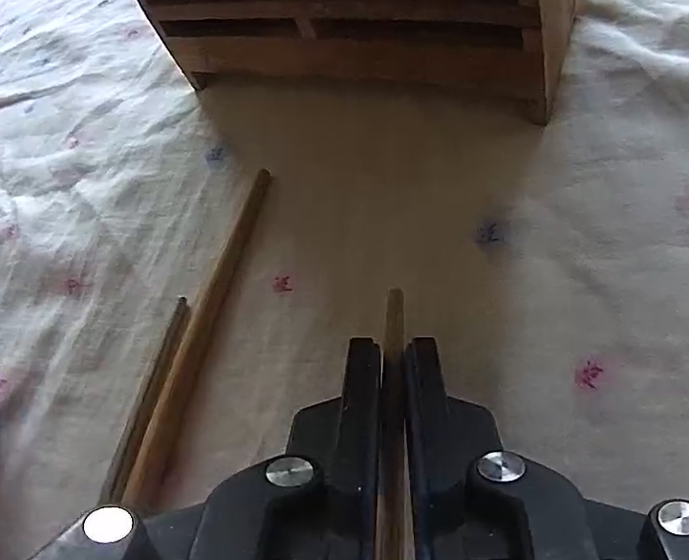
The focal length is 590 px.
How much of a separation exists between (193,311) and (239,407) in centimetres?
3.3

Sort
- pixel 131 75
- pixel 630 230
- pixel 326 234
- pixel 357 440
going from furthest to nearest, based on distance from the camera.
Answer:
pixel 131 75
pixel 326 234
pixel 630 230
pixel 357 440

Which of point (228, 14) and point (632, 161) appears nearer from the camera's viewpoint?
point (632, 161)

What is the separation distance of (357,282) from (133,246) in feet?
0.259

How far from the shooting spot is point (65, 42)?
0.279 meters

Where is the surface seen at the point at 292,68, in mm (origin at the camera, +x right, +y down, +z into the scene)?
(-18, -70, 187)

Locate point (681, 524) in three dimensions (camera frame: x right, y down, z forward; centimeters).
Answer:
(4.3, 3.4, 6.4)

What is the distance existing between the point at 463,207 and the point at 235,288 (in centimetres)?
6.6

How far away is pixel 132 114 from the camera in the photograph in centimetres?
22.2

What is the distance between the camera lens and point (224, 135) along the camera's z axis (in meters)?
0.197

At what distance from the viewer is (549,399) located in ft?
0.403

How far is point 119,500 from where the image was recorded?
0.140 m

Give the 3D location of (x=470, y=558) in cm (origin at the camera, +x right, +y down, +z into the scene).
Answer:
(1.5, 3.5, 6.7)

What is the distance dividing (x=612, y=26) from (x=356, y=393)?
150 millimetres

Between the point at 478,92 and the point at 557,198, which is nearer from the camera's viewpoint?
the point at 557,198

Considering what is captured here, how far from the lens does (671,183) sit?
0.136 metres

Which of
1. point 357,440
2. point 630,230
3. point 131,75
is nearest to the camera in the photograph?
point 357,440

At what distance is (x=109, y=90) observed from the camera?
237 millimetres

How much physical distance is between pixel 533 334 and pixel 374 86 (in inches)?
3.92

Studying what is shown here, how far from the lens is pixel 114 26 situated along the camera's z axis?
0.269m

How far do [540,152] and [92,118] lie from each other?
0.182 m

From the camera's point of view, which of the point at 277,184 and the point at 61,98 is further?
the point at 61,98

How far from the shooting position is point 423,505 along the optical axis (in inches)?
2.96
